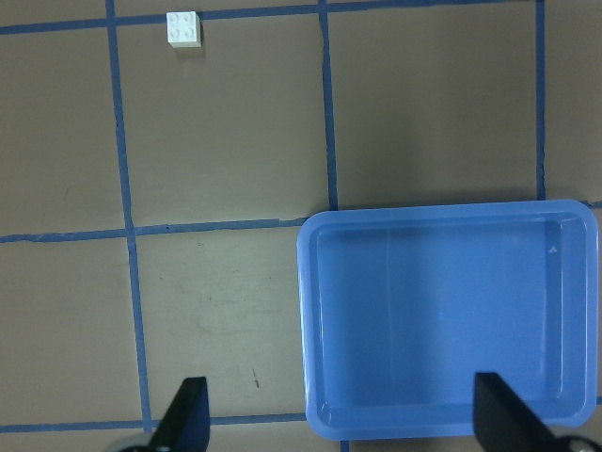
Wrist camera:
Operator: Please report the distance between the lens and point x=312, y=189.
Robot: It's 510 mm away.
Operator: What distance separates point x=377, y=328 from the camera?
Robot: It's 521 mm away.
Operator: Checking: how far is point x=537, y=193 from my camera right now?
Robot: The camera is 506 mm from point x=537, y=193.
